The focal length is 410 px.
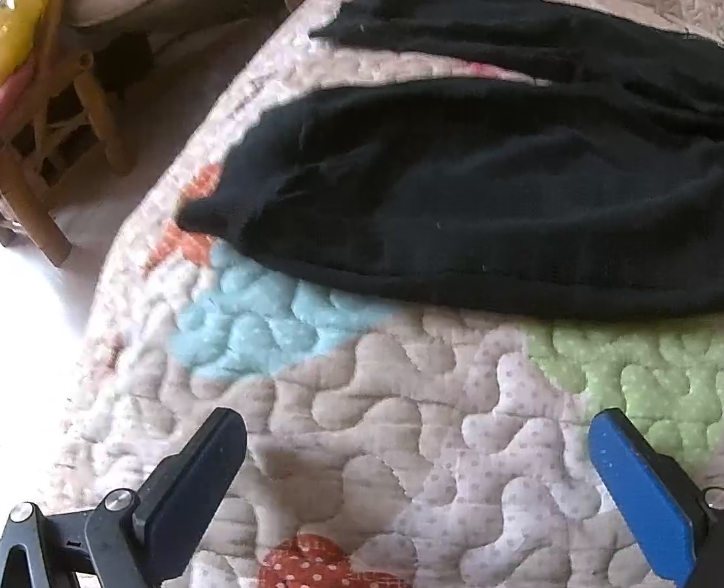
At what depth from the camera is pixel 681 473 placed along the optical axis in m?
0.065

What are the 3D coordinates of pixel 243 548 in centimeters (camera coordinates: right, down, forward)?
(-3.9, 7.6, 10.2)

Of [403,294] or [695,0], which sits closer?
[403,294]

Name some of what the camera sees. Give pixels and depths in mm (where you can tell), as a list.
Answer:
- wooden chair (51,132)
- quilt (435,443): 117 mm
- black pants (528,205): 162 mm

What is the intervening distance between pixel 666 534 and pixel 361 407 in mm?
94

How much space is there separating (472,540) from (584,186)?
16.1cm

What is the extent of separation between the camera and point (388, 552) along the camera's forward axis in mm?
99

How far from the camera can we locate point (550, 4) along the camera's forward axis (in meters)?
0.275

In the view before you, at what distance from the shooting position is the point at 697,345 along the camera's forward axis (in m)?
0.123

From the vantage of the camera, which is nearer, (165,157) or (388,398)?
(388,398)

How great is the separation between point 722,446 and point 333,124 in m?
0.213

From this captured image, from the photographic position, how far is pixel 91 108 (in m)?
0.636

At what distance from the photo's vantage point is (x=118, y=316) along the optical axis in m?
0.169

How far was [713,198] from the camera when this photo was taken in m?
0.155

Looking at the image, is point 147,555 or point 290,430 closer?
point 147,555

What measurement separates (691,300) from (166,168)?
89.8 cm

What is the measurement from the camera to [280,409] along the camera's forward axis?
0.417 ft

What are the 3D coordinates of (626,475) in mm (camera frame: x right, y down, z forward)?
(65, 46, 79)
